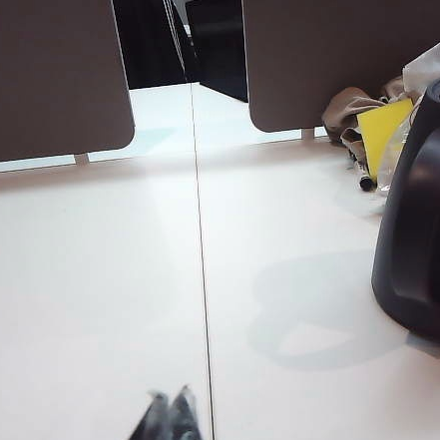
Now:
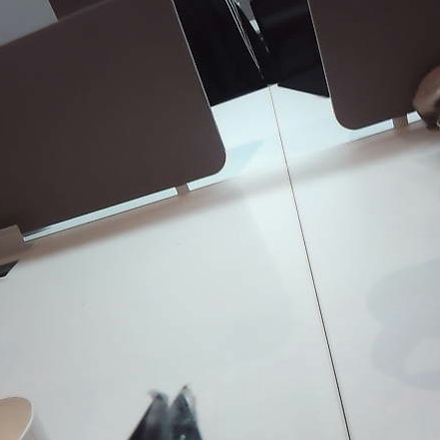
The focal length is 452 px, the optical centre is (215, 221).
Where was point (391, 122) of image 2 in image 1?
[299, 132]
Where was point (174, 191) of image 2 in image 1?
[72, 158]
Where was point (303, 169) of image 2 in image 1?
[210, 159]
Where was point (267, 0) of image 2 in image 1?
[202, 8]
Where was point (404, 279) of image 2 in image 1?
[290, 269]
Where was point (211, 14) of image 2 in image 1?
[144, 4]
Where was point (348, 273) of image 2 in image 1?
[238, 258]
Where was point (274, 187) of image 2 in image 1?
[180, 171]
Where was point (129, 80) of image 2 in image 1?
[41, 26]
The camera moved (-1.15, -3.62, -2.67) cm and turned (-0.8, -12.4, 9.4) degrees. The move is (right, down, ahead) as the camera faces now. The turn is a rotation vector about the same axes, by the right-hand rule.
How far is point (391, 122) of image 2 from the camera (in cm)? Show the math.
Match in image 1: (299, 132)
Lens distortion: small
With the camera's turn undone = (299, 132) rotated by (0.8, 12.4, -9.4) degrees = (388, 98)
Disparity in y = 98 - 122 = -24 px
Pixels from centre = 98 - 221 = -123 px
Depth = (focal length · move down - pixels from centre · move ahead) / disparity = (452 · (-3.62) - (-123) · (-2.67)) / (-24) = (-1636.24 - 328.41) / (-24) = -1964.65 / (-24) = 81.9 cm
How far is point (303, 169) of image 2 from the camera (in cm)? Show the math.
Match in image 1: (210, 159)
Lens distortion: small
With the camera's turn undone = (210, 159) rotated by (0.8, 12.4, -9.4) degrees = (298, 145)
Disparity in y = 145 - 169 = -24 px
Pixels from centre = 145 - 221 = -76 px
Depth = (focal length · move down - pixels from centre · move ahead) / disparity = (452 · (-3.62) - (-76) · (-2.67)) / (-24) = (-1636.24 - 202.92) / (-24) = -1839.16 / (-24) = 76.6 cm
